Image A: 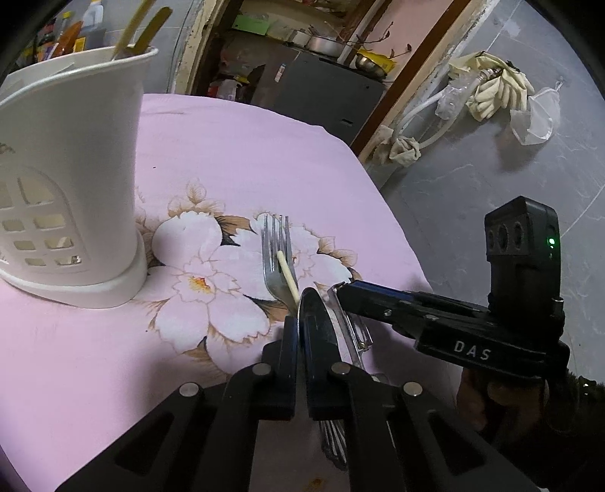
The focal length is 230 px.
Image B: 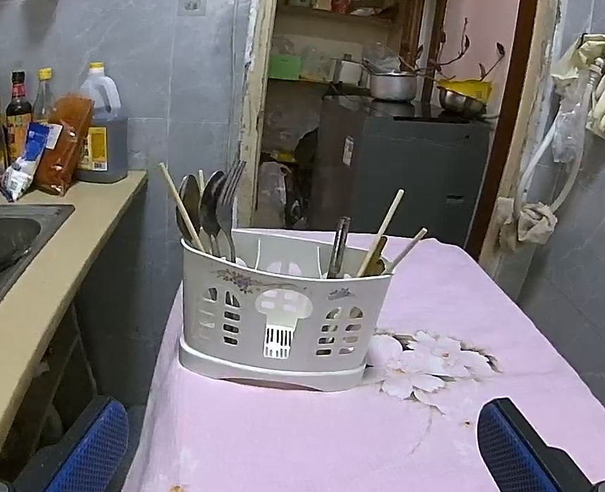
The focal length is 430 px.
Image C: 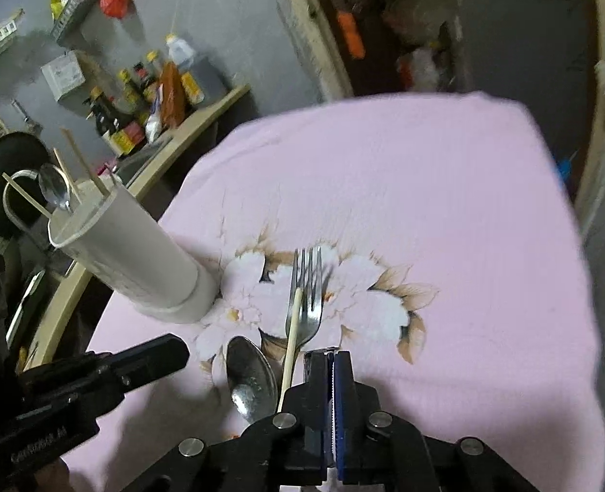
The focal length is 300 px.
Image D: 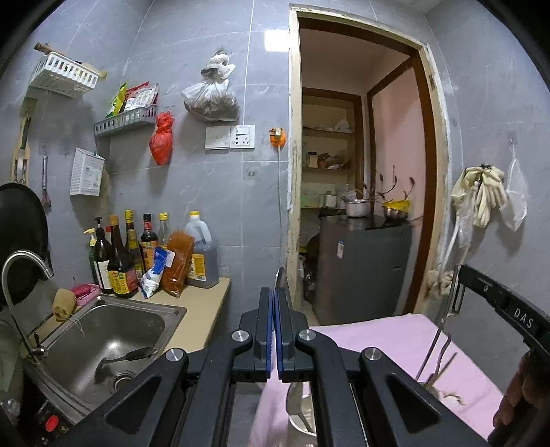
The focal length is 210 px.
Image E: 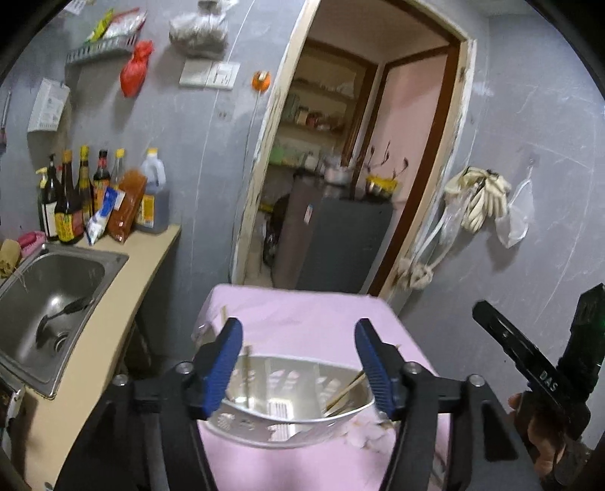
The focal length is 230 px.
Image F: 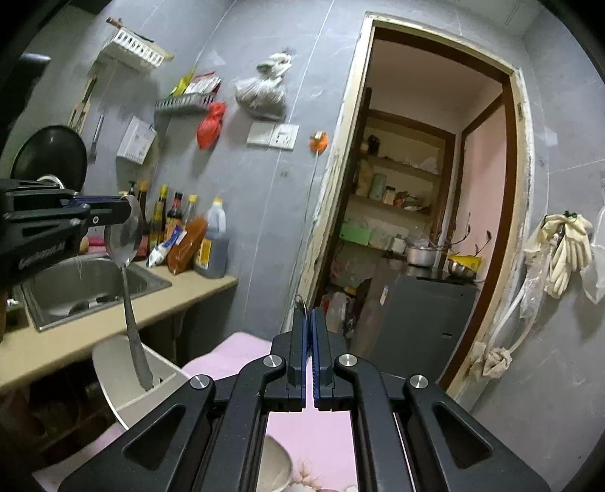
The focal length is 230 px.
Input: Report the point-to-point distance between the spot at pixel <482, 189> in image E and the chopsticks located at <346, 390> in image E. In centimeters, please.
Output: 86.7 centimeters
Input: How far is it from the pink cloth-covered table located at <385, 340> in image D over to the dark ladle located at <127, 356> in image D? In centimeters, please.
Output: 61.4 centimeters
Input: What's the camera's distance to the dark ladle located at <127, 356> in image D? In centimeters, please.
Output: 35.0 centimeters
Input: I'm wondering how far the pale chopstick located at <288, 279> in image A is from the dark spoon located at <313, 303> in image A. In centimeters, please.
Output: 3.4 centimeters
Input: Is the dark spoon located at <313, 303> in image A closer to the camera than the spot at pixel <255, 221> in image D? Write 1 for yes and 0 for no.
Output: 1
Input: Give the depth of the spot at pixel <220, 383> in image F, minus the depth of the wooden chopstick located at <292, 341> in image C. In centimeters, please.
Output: -11.6 centimeters
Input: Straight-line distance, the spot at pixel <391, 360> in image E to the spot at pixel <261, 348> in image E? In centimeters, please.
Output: 33.2 centimeters
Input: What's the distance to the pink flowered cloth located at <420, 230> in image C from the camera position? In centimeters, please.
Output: 21.6 centimeters
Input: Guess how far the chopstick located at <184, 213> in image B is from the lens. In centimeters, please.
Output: 35.2 centimeters
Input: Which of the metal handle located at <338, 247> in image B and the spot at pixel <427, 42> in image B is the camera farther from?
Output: the spot at pixel <427, 42> in image B
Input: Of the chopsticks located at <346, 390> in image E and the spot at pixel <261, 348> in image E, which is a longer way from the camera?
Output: the spot at pixel <261, 348> in image E
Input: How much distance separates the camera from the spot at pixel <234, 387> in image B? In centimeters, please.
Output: 39.2 centimeters
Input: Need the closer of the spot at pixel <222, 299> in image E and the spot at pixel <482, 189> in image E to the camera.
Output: the spot at pixel <222, 299> in image E
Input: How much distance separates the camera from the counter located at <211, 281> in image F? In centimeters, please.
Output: 69.0 centimeters
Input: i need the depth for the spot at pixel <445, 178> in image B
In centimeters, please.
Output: 145.6 centimeters
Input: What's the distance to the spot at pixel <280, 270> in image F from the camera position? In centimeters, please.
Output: 75.6 centimeters
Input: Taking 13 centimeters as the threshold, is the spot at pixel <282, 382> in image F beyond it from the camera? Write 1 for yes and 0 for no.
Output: 0
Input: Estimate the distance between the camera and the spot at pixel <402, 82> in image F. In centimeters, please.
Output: 145.2 centimeters
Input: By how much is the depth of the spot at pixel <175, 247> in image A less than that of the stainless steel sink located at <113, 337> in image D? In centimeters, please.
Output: 34.5 centimeters
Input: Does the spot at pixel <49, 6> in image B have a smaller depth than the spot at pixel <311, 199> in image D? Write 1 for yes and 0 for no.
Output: 1
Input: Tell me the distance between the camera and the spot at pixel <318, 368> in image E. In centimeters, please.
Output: 24.8 centimeters
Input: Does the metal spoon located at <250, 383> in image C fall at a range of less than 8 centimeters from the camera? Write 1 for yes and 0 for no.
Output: 0
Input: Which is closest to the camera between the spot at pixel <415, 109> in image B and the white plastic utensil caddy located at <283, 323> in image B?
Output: the white plastic utensil caddy located at <283, 323> in image B
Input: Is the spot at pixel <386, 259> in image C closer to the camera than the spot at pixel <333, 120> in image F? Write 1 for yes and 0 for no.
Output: 1
